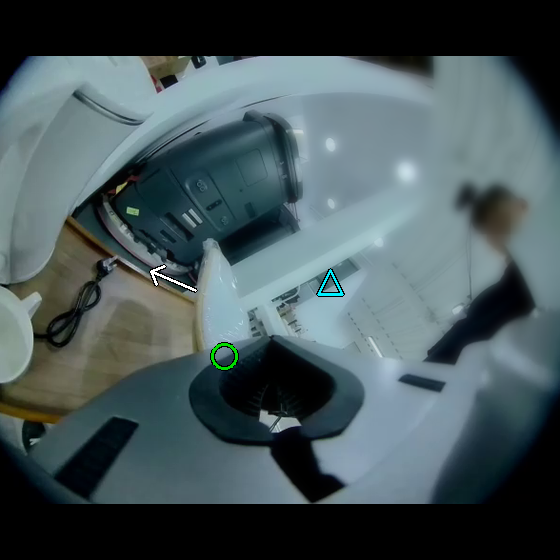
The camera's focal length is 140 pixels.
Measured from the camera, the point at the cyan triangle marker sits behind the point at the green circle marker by 5.62 metres.
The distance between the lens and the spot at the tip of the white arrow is 0.67 metres.
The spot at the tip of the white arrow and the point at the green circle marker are 0.93 metres apart.
